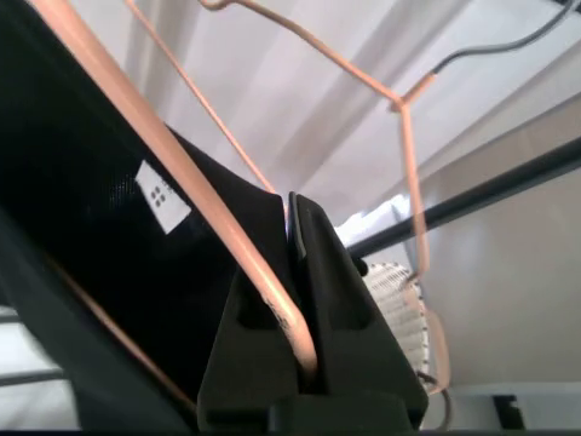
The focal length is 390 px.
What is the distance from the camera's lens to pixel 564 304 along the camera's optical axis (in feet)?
3.84

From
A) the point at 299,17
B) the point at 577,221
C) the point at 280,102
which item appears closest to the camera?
the point at 299,17

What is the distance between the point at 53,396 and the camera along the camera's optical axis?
89.2 cm

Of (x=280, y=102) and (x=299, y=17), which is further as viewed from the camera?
(x=280, y=102)

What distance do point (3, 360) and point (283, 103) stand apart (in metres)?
0.88

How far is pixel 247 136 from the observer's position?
0.92 metres

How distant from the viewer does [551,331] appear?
1197mm

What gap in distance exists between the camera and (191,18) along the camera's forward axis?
0.60m

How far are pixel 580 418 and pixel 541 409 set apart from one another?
10.8 centimetres

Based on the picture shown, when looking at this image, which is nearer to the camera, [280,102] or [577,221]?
[280,102]

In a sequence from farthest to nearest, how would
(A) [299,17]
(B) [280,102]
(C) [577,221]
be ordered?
(C) [577,221] → (B) [280,102] → (A) [299,17]

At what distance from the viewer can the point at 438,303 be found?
4.858 ft

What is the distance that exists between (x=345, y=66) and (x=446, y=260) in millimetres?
944

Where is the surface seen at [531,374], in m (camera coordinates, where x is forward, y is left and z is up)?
(1.231, -0.713, -0.465)

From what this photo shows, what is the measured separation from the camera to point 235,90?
2.561 feet

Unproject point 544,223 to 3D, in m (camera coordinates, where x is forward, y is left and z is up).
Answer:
(1.213, -0.735, -0.015)

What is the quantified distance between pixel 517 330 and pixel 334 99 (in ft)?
3.10

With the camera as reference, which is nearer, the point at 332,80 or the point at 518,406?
the point at 332,80

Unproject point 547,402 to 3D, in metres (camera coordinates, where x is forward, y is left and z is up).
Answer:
(1.323, -0.814, -0.588)

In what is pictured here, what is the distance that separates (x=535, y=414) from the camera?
4.448 feet

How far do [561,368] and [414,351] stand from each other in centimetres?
56.0

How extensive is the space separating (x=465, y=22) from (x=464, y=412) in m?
1.27

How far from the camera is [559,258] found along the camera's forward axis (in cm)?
118.2
